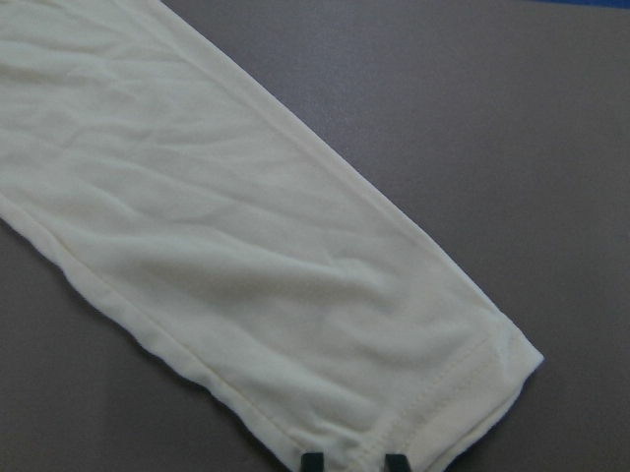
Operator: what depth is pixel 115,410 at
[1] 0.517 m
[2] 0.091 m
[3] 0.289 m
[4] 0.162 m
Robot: 4
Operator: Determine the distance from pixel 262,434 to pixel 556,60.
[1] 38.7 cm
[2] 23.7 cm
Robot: 2
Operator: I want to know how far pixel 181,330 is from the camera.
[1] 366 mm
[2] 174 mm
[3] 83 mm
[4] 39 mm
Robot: 2
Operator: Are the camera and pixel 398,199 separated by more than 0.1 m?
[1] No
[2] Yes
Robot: 2
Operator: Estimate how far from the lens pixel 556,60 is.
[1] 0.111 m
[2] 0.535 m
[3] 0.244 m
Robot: 3
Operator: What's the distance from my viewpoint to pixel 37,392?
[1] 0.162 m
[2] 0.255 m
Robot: 1
